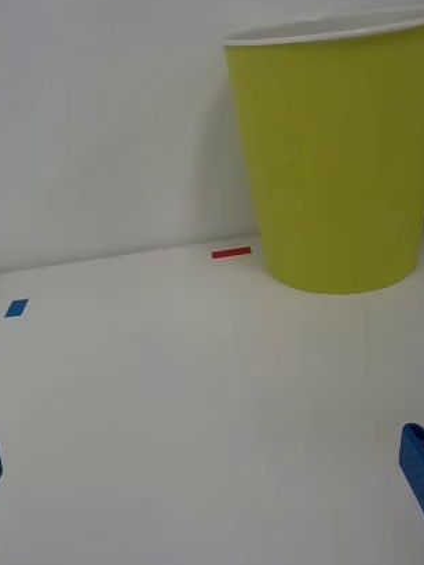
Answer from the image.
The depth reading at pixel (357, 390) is 39.2 centimetres.
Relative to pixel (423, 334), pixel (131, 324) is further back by 7.8 centimetres.
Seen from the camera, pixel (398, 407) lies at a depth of 37.0 centimetres.
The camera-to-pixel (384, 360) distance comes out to 41.9 centimetres.
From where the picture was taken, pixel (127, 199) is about 64.0 centimetres away.
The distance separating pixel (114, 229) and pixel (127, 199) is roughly 4.2 centimetres.
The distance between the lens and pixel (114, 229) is 65.7 centimetres.
